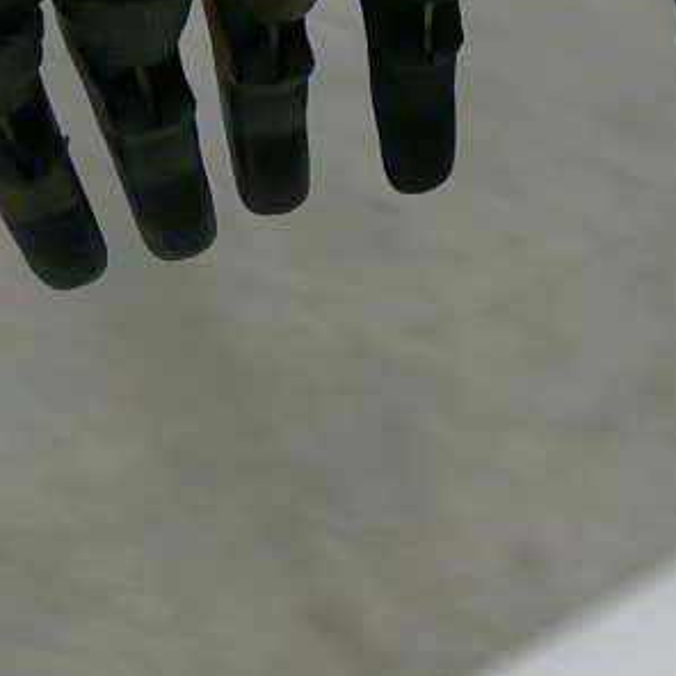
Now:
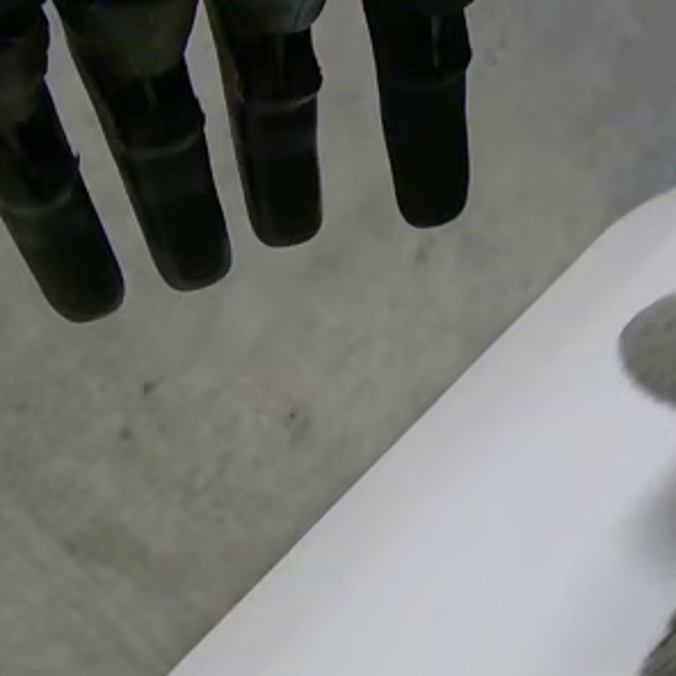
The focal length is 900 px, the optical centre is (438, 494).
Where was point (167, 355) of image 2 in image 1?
[439, 472]
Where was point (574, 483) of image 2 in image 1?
out of view
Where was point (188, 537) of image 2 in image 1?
[405, 637]
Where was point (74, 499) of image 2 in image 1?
[325, 576]
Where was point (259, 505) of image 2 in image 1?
[472, 626]
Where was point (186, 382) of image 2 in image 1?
[446, 500]
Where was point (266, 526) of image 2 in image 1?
[472, 646]
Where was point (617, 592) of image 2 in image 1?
out of view
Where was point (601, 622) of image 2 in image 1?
out of view
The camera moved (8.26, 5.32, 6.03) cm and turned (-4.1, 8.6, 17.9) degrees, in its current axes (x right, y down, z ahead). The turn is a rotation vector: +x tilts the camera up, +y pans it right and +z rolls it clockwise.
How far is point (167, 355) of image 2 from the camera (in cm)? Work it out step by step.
Match in image 1: (439, 472)
Lens distortion: small
With the camera's turn undone = (439, 472) rotated by (4.1, -8.6, -17.9) degrees = (288, 430)
Disparity in x = 288 - 167 = 121 px
Pixels from centre = 288 - 438 = -150 px
Depth = (focal length * move right - pixels from centre * move ahead) / disparity = (900 * 8.26 - (-150) * 6.03) / 121 = (7434 - (-904.5)) / 121 = 8338.5 / 121 = 68.9 cm
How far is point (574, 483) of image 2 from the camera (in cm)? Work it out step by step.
Match in image 1: out of view, so can't triangulate
Depth ≈ 47.5 cm
